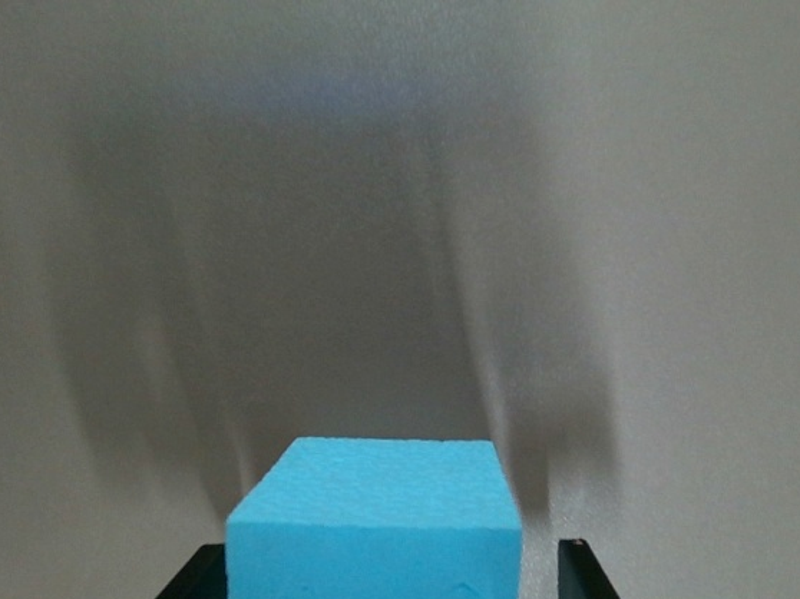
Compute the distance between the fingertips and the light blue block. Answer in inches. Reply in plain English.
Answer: I estimate 2.4 inches.
